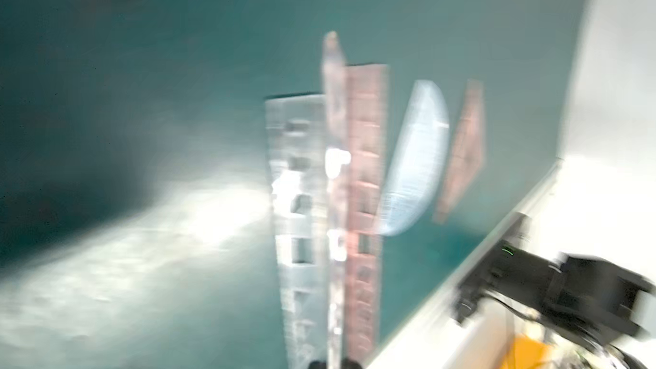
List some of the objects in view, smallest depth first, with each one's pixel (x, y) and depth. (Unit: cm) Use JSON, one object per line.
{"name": "clear plastic stencil ruler", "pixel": [367, 85], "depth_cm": 18.3}
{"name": "clear plastic protractor", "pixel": [417, 162], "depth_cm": 24.3}

